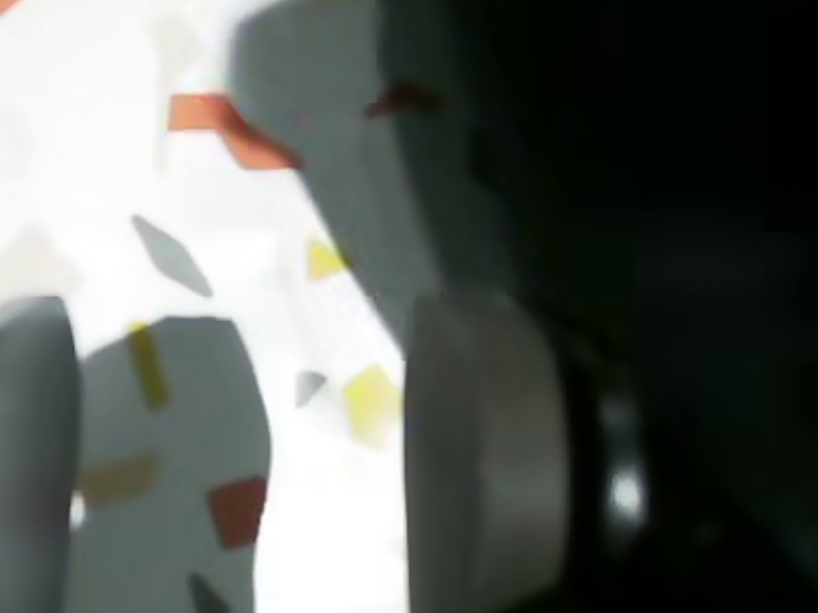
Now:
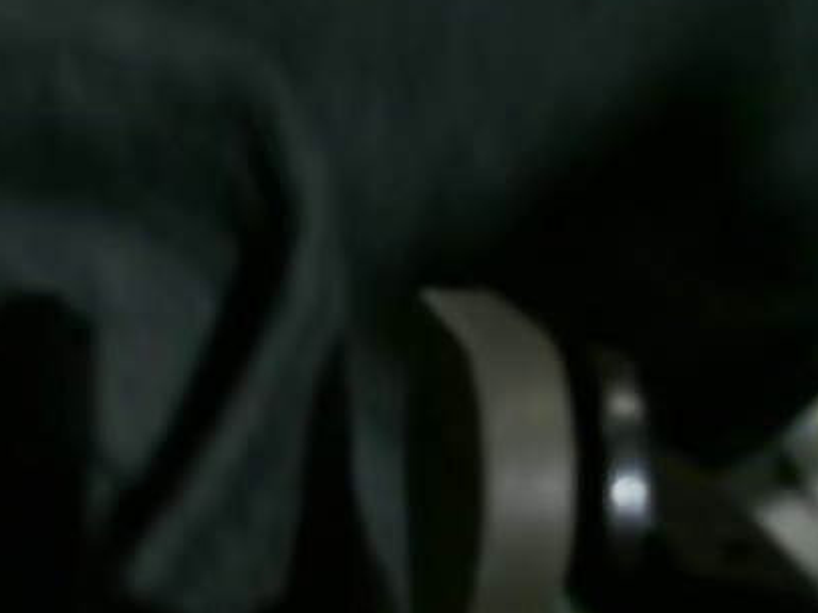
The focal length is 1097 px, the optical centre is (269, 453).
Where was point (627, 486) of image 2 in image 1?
on the gripper
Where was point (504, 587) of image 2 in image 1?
on the gripper
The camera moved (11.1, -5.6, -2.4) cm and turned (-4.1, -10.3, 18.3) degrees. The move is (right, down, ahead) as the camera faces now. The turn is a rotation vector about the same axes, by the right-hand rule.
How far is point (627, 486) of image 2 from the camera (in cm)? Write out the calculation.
Same point in image 1: it moves with the camera, so can't triangulate
Depth ≈ 8.7 cm
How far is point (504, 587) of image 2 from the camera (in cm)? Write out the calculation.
Same point in image 1: it moves with the camera, so can't triangulate
Depth ≈ 8.6 cm
